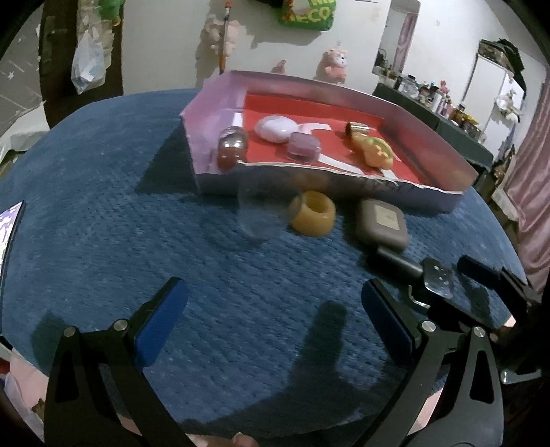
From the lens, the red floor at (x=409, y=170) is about 25.9 cm away.
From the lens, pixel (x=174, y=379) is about 7.6 cm away.
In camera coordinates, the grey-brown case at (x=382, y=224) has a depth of 14.9 cm.
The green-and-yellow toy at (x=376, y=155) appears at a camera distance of 22.2 cm.
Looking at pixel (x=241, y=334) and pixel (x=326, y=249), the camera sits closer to pixel (x=241, y=334).
